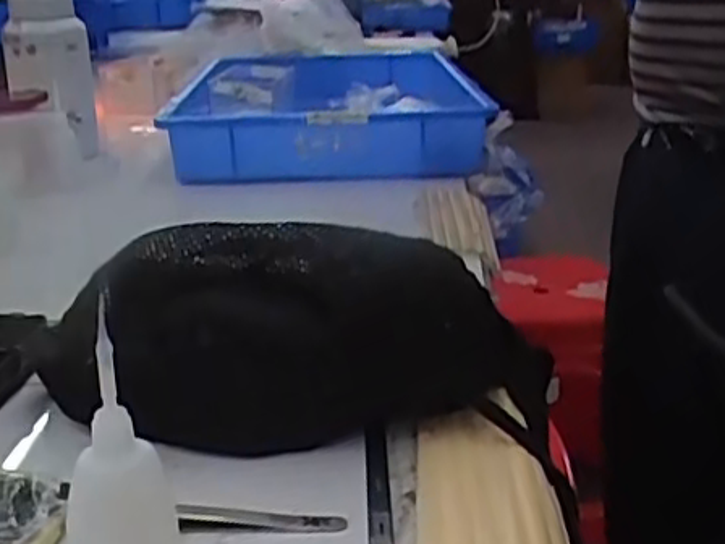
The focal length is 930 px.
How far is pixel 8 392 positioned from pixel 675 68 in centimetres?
54.3

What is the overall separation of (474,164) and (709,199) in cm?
32.7

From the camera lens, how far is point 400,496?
448mm

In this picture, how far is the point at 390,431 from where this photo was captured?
19.59 inches

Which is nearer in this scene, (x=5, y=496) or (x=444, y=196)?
(x=5, y=496)

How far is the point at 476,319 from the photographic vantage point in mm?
510

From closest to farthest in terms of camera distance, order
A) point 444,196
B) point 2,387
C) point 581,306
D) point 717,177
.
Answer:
point 2,387
point 717,177
point 444,196
point 581,306

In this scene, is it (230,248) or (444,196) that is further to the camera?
(444,196)

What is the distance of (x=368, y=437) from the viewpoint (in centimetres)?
49.3

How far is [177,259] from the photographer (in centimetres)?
52.1

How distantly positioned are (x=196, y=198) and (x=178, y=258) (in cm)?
53.2

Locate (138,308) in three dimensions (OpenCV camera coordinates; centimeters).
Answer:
(-11.7, 1.9, 48.1)

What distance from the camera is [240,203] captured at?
107.0 cm

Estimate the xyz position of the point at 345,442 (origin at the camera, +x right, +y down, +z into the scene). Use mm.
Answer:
(-9, 91, 495)

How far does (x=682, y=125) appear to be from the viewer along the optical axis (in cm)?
75.1

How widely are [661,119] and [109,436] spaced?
1.856ft

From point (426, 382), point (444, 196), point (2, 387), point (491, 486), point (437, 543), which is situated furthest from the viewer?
point (444, 196)

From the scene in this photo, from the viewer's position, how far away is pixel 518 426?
0.508 metres

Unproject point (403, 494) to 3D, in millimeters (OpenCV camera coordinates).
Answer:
(20, 107, 447)

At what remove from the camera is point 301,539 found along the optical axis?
1.375 feet

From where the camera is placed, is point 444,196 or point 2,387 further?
point 444,196

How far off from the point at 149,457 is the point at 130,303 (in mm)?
126

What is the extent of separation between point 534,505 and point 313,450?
121mm
